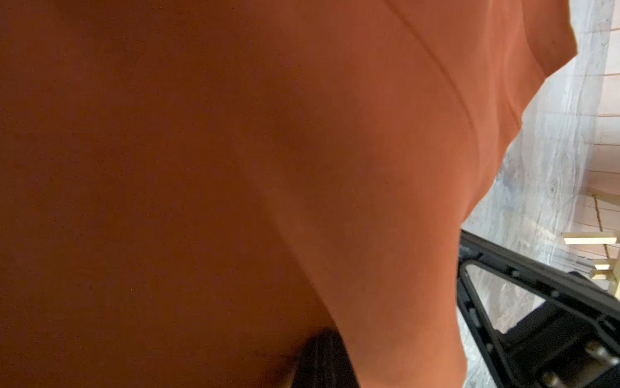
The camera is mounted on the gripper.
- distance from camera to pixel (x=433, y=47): 8 cm
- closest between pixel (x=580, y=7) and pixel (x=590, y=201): Pixel (x=580, y=7)
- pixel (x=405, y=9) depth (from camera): 8 cm
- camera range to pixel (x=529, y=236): 28 cm
